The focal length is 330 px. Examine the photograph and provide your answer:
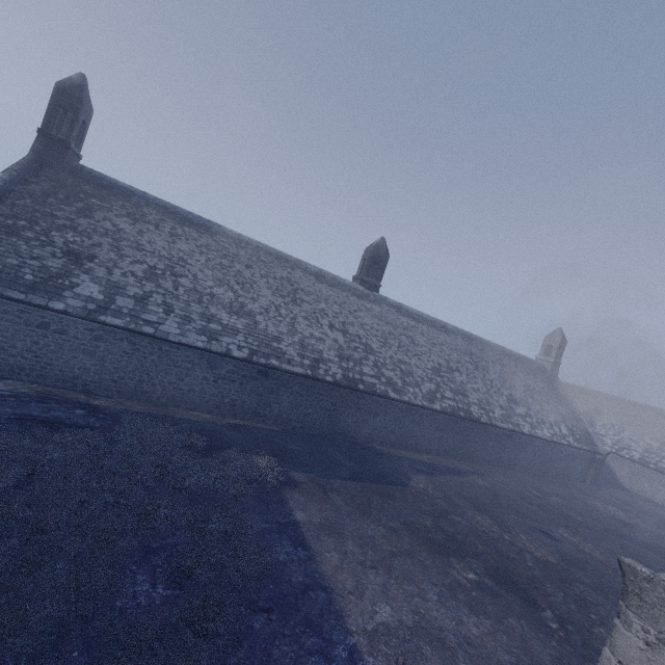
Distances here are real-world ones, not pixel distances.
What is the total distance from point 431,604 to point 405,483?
6.93 meters

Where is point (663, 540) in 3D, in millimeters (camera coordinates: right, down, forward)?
(19673, 12384, 19766)

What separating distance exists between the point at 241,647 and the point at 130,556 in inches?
109

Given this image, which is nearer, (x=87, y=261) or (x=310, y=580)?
(x=310, y=580)

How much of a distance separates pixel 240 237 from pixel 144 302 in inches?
319

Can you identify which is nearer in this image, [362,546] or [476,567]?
[362,546]

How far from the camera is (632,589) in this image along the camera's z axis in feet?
18.7

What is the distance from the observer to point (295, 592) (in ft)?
22.9

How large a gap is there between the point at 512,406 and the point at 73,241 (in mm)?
28895

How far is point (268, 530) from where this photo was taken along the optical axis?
339 inches

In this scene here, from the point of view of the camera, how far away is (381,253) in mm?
24750

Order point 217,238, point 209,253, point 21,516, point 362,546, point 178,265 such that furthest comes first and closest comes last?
1. point 217,238
2. point 209,253
3. point 178,265
4. point 362,546
5. point 21,516

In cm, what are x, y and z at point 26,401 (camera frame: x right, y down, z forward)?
(-991, 224, 1077)

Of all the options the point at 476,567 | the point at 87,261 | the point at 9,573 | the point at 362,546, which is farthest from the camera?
the point at 87,261

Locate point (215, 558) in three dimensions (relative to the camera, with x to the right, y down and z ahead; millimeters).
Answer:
(-2358, 4559, 6707)

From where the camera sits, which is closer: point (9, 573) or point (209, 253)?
point (9, 573)

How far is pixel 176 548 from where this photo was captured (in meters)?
7.05

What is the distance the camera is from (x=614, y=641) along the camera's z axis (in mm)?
5730

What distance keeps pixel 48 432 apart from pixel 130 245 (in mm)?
9636

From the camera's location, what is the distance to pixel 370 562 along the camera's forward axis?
8727mm

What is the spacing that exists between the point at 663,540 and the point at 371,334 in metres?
21.2

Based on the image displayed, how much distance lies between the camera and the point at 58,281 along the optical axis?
1270 centimetres

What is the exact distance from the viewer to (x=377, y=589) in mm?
7859
